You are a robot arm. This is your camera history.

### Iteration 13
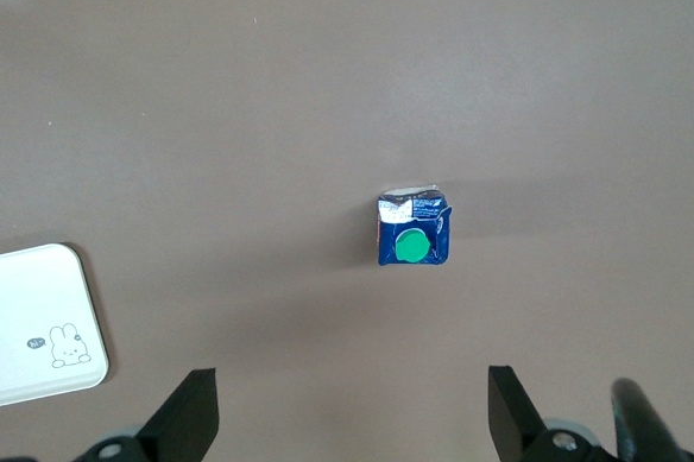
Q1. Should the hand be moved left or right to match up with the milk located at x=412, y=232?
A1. right

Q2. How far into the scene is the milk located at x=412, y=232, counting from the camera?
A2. 0.444 m


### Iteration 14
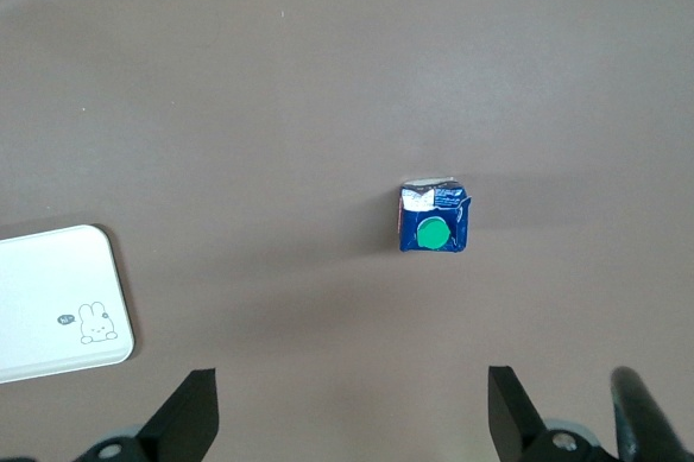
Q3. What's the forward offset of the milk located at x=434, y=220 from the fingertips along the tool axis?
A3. 0.304 m

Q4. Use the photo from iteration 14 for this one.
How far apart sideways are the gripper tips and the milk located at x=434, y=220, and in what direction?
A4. right 0.065 m

